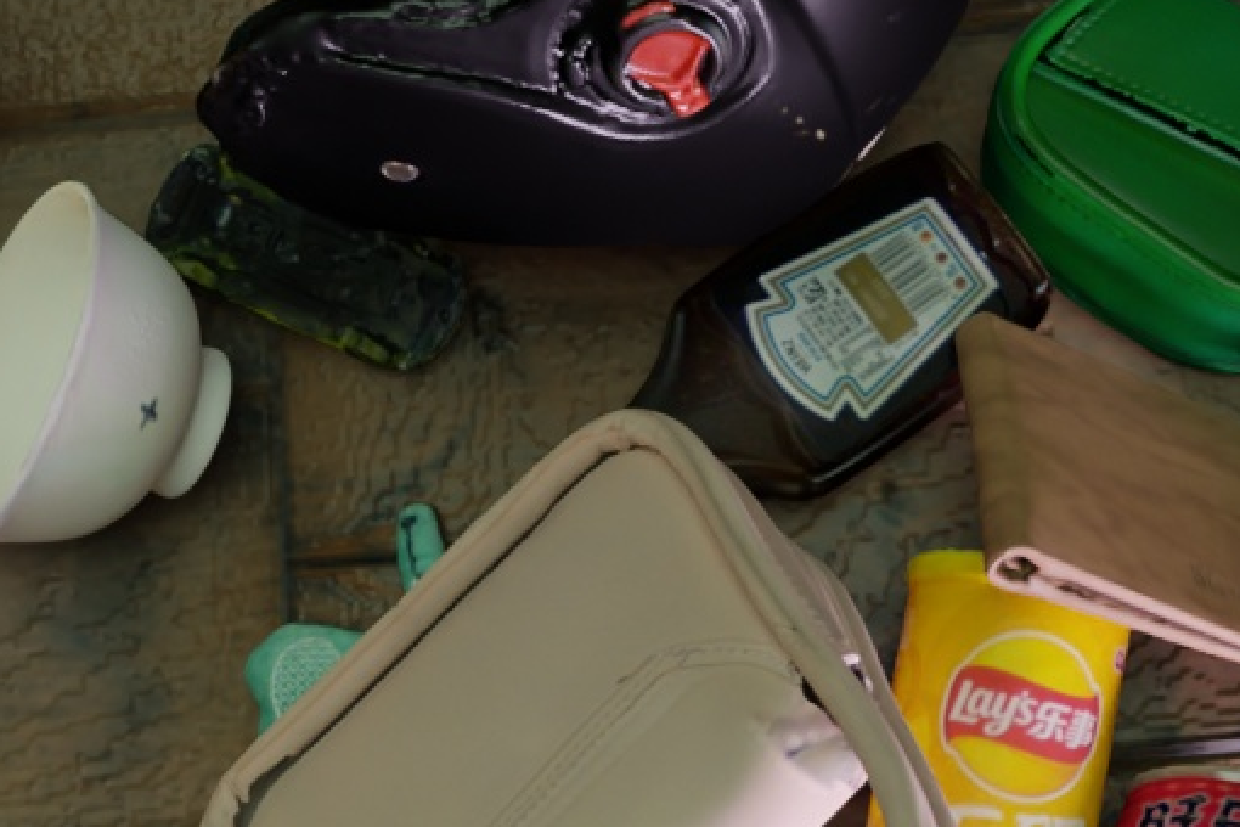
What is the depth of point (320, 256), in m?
0.71
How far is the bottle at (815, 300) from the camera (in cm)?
70.8
